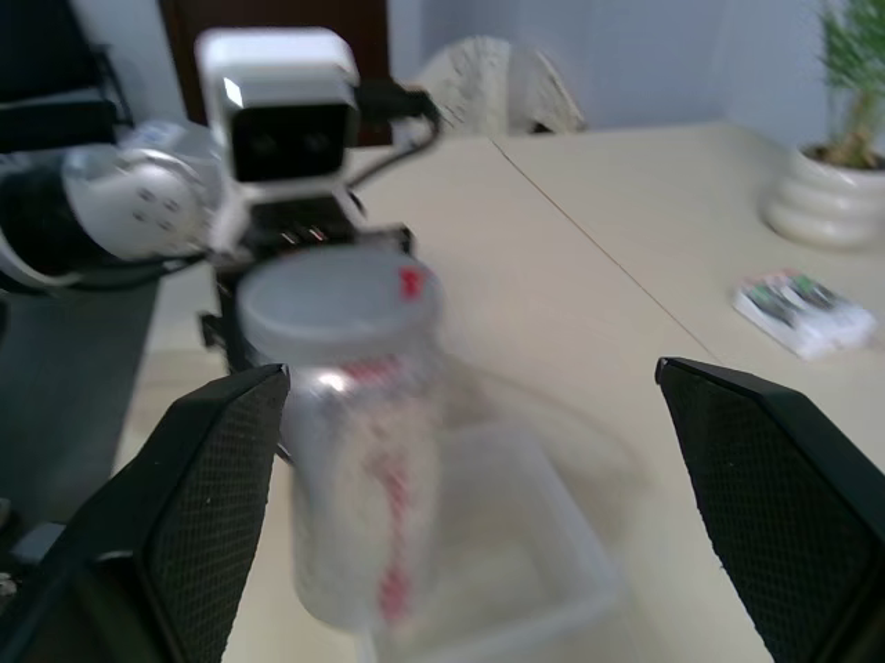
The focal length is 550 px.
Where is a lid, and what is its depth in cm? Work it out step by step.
Position in the image: (321, 307)
Edges: (240, 317), (439, 292)
Span in pixels = √((439 - 240)² + (317 - 292)²) = 201 px
Actual span ≈ 5.1 cm
Distance from the camera = focal length · actual span / span in pixels = 550 · 5.1 / 201 = 14.0 cm
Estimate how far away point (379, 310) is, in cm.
13.5
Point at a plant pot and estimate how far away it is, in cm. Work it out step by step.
Position in the image: (822, 206)
Edges: (816, 245), (835, 167)
Span in pixels = √((835 - 816)² + (245 - 167)²) = 80 px
Actual span ≈ 7.9 cm
Distance from the camera = focal length · actual span / span in pixels = 550 · 7.9 / 80 = 54.3 cm
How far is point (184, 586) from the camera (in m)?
0.061
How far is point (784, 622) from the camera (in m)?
0.067
